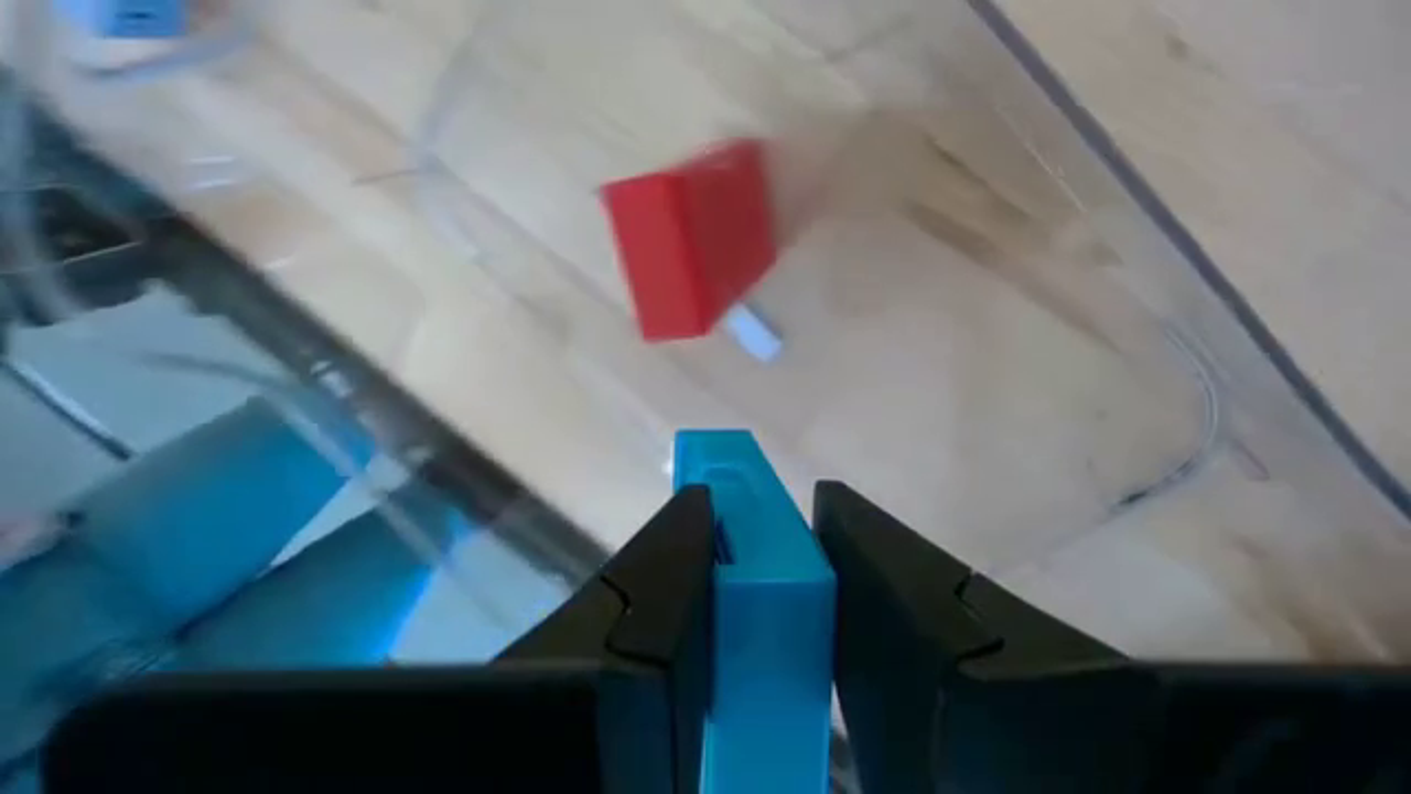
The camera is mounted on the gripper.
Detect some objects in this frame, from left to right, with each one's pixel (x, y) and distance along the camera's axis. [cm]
clear plastic container: [386, 223]; 25.0 cm
red block: [693, 237]; 14.4 cm
small light blue piece: [741, 320]; 21.7 cm

